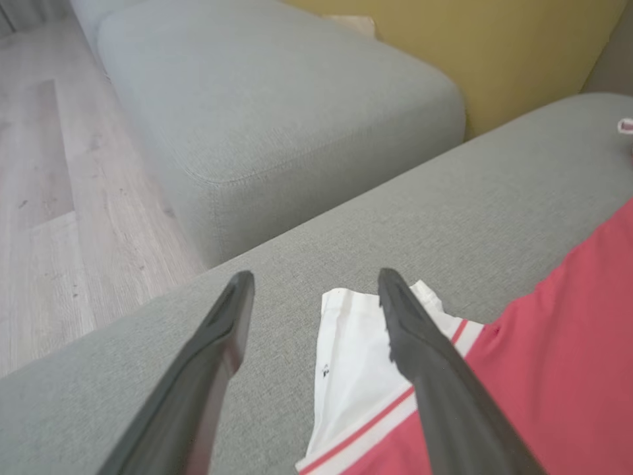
<question>Distance from the point at [179, 308] to the yellow panel near [518, 47], in centimeters? Return JSON.</question>
<answer>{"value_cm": 67.5}</answer>
<question>distance camera the point at [397, 295]
Give it in centimeters. Return JSON.</question>
<answer>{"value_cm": 9.0}</answer>
<question>If I'm looking through this camera, how far away is the yellow panel near [518, 47], in centimeters? Return JSON.</question>
<answer>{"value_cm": 55.9}</answer>
<question>Depth of the point at [179, 308] from the viewer, in centimeters? Return JSON.</question>
<answer>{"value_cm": 29.3}</answer>
<question>Which object has the greater depth, the point at [333, 81] or the point at [203, 49]? Return JSON.</question>
<answer>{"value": "point at [203, 49]"}</answer>
